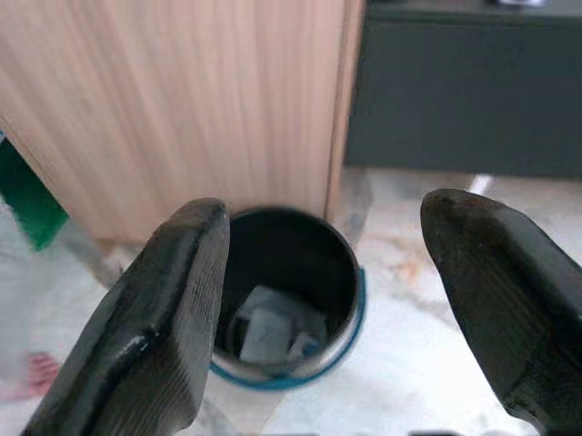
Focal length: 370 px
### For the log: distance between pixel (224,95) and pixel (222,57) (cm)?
Straight-line distance, pixel (224,95) to pixel (222,57): 6 cm.

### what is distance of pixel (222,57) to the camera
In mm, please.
The camera is separated from pixel (222,57) by 494 mm.

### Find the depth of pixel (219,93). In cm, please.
Seen from the camera, pixel (219,93) lies at a depth of 54 cm.

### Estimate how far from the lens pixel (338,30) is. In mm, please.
Measured from the camera, pixel (338,30) is 447 mm away.

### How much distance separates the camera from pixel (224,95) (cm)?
Measured from the camera, pixel (224,95) is 54 cm away.

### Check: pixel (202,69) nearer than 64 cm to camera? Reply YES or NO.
YES

